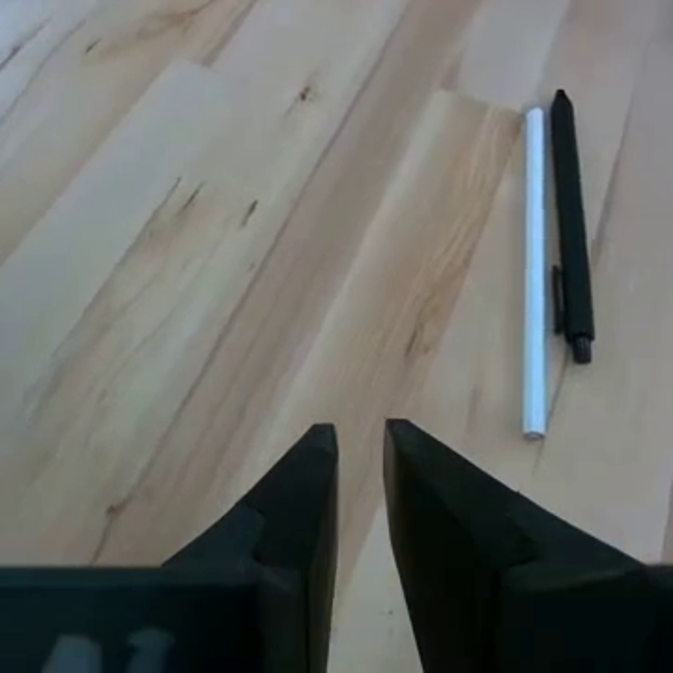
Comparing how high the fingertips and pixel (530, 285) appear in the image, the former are lower.
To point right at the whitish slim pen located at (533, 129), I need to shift 9.6 centimetres right and 5.3 centimetres up.
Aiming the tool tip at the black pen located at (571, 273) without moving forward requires 9.4 centimetres right and 0.0 centimetres up.
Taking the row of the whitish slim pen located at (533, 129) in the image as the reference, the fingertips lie below it.
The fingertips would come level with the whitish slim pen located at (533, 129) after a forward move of 19.8 centimetres.
